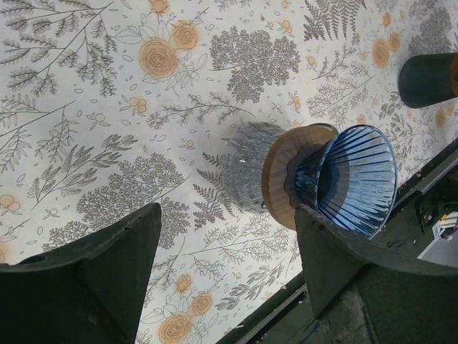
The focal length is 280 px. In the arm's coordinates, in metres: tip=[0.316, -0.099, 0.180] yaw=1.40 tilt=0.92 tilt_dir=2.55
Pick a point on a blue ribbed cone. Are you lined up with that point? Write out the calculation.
Blue ribbed cone: pixel (346, 180)
Going straight down, the gripper lands at: (154, 184)
Gap right in the picture ≈ 0.151 m
Gap up in the picture ≈ 0.009 m
Picture right, in the arm's axes = (cos(yaw), sin(yaw)) = (cos(1.40), sin(1.40)) = (0.170, 0.985)
Picture up, in the arm's axes = (-sin(yaw), cos(yaw)) = (-0.985, 0.170)
Move = gap right × picture right + gap up × picture up = 0.151 × (0.170, 0.985) + 0.009 × (-0.985, 0.170) = (0.017, 0.150) m
Target = tip + move = (0.316, -0.099) + (0.017, 0.150) = (0.333, 0.051) m
Distance to move = √(0.017² + 0.150²) = 0.151 m
Lined up (within 0.02 m)? 0.151 ≥ 0.02, so no
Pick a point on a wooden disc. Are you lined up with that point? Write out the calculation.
Wooden disc: pixel (303, 140)
Going straight down, the gripper lands at: (154, 184)
Gap right in the picture ≈ 0.106 m
Gap up in the picture ≈ 0.046 m
Picture right, in the arm's axes = (cos(yaw), sin(yaw)) = (cos(1.40), sin(1.40)) = (0.170, 0.985)
Picture up, in the arm's axes = (-sin(yaw), cos(yaw)) = (-0.985, 0.170)
Move = gap right × picture right + gap up × picture up = 0.106 × (0.170, 0.985) + 0.046 × (-0.985, 0.170) = (-0.027, 0.112) m
Target = tip + move = (0.316, -0.099) + (-0.027, 0.112) = (0.289, 0.013) m
Distance to move = √((-0.027)² + 0.112²) = 0.115 m
Lined up (within 0.02 m)? 0.115 ≥ 0.02, so no
